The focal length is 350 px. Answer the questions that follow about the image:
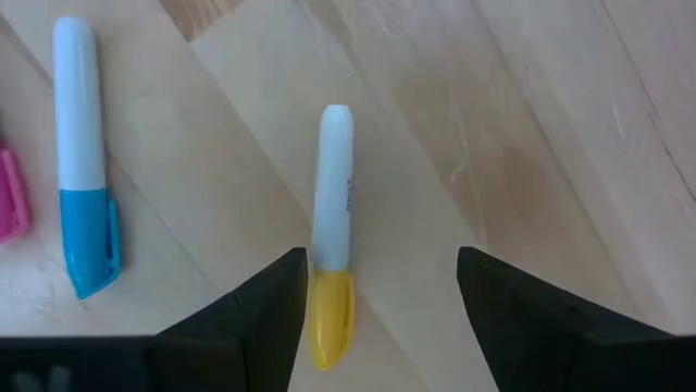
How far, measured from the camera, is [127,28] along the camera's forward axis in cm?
10.7

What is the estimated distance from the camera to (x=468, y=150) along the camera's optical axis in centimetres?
10.9

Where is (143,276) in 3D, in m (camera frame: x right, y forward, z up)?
(-0.073, 0.124, -0.028)

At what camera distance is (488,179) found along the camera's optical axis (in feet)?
0.363

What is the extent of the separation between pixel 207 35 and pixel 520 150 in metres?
0.102

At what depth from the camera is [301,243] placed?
0.387 ft

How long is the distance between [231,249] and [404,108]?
74 millimetres

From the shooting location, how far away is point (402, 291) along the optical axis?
0.394 ft

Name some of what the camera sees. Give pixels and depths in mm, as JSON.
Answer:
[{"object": "wooden worktop", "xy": [522, 131], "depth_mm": 107}, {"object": "white yellow-capped marker", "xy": [332, 233], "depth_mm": 111}]

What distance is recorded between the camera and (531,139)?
0.107 meters

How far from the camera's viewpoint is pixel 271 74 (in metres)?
0.107

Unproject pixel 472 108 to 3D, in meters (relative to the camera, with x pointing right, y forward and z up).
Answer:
(0.037, 0.106, 0.027)

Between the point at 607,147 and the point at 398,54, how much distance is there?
0.229ft

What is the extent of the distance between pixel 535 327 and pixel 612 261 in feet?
0.221

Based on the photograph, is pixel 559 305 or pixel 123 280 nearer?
pixel 559 305

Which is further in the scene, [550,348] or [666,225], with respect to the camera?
[666,225]

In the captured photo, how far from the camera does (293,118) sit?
0.360ft

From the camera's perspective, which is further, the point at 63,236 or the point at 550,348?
the point at 63,236
